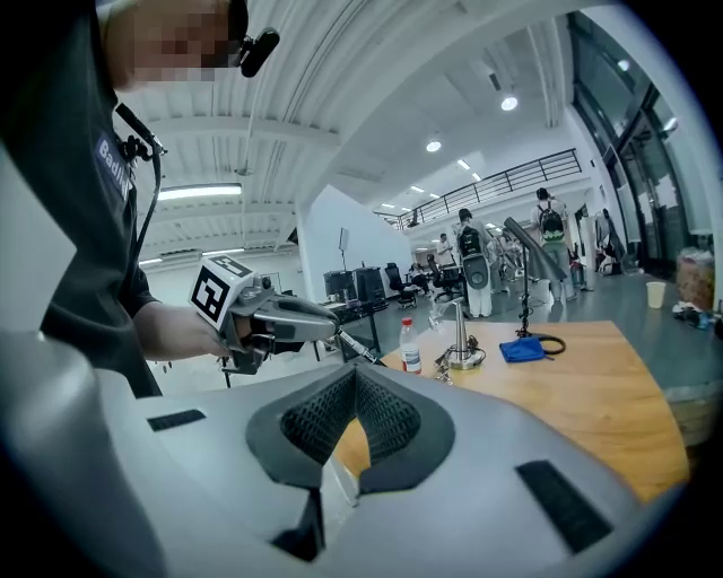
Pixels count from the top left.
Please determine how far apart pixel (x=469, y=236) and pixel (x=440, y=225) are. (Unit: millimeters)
~3621 mm
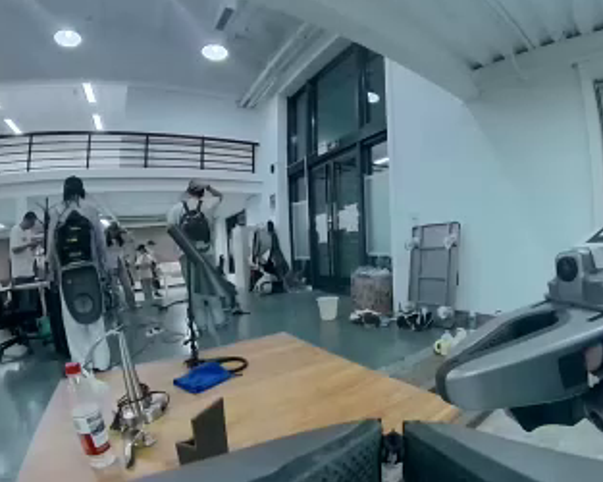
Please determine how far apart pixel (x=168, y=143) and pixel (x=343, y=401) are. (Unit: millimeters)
~6850 mm
